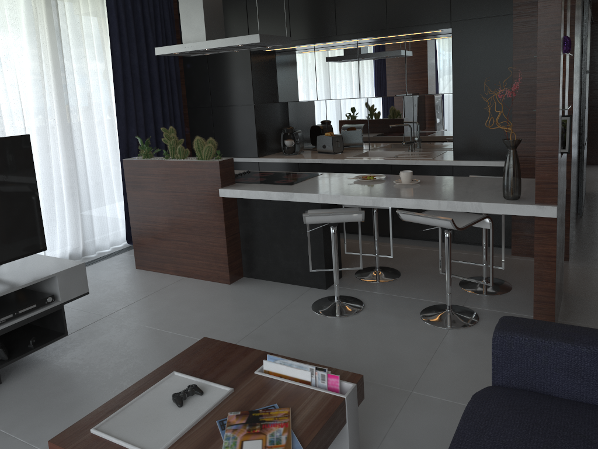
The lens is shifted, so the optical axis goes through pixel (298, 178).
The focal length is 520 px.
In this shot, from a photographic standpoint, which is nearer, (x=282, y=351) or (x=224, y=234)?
(x=282, y=351)

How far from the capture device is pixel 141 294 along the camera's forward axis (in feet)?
12.8

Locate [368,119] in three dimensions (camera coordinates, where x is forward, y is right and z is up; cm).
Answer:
(552, 74, 63)

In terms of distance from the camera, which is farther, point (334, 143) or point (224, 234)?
point (334, 143)

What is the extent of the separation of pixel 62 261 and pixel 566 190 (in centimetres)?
360

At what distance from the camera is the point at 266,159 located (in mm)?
5416

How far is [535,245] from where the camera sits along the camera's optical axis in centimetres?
281

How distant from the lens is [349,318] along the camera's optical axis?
3.26 meters

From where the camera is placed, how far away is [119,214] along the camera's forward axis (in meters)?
5.26

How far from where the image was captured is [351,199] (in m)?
3.29

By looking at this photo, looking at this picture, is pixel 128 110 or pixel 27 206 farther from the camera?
pixel 128 110

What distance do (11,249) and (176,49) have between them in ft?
6.49

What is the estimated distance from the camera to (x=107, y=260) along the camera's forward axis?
4.79 meters

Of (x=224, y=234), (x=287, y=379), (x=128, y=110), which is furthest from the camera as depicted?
(x=128, y=110)

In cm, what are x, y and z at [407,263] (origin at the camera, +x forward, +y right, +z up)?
(419, 88, -69)

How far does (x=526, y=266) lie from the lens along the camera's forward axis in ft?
13.0

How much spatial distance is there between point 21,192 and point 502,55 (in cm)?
359

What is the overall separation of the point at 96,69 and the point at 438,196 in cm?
351

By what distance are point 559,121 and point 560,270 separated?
1.03 meters

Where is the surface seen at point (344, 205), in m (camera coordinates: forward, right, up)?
(3.80, 0.34, -0.20)

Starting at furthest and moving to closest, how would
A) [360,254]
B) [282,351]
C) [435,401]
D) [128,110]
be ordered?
[128,110] > [360,254] > [282,351] > [435,401]

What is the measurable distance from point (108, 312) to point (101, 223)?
5.37ft

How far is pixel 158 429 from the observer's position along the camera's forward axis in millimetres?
1744
